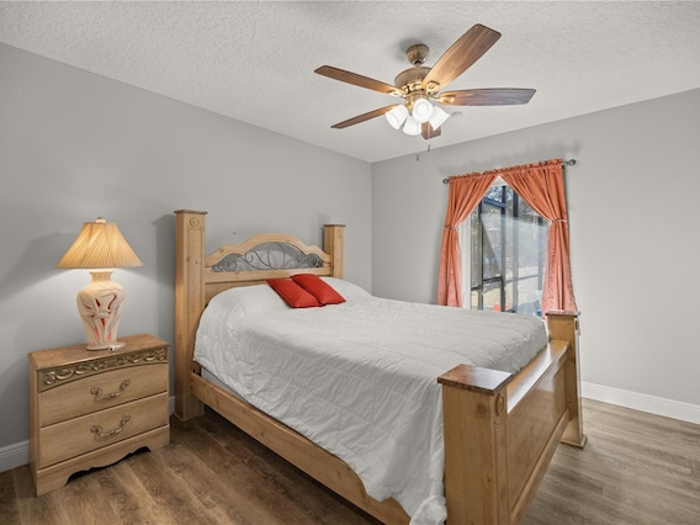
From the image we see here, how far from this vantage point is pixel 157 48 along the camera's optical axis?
2216 millimetres

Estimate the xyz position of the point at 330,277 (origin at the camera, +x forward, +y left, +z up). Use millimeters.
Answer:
(3801, 203, -166)

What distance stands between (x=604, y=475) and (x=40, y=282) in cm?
363

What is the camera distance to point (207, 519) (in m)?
1.70

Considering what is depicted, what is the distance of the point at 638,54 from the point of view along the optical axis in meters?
2.21

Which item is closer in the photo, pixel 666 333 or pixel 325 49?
pixel 325 49

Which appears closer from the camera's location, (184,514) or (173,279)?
(184,514)

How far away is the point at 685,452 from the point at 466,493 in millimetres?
2106

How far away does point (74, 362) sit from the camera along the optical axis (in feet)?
6.60

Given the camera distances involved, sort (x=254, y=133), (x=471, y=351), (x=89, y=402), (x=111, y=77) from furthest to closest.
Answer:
(x=254, y=133), (x=111, y=77), (x=89, y=402), (x=471, y=351)

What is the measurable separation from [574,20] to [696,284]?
2233 mm

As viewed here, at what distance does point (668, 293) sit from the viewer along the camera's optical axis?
279cm

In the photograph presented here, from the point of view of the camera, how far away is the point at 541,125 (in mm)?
3403

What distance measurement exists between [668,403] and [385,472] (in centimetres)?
281

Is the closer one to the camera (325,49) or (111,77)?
(325,49)

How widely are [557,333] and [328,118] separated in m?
2.62

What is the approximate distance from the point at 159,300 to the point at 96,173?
1.02 meters

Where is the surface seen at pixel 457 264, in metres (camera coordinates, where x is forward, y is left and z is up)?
(3.95, -1.23, -0.02)

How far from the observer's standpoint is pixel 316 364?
1.78 metres

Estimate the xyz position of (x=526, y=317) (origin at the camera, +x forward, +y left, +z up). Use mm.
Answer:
(2425, -1238, -383)

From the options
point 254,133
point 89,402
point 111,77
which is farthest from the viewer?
point 254,133

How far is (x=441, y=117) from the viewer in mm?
2076

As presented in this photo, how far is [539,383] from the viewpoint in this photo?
174 cm
